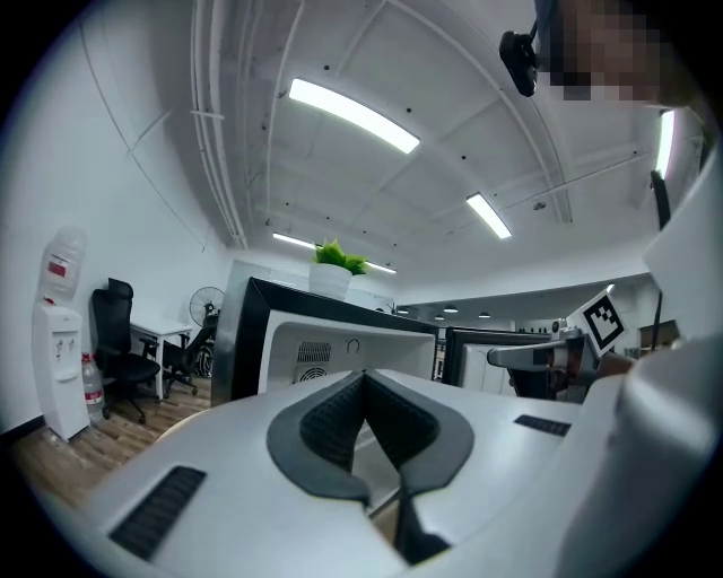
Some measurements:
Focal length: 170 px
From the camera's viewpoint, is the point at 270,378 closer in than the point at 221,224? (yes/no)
Yes.
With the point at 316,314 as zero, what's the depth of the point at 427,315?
Around 5.34 m.
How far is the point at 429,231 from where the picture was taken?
Around 4.11 m.
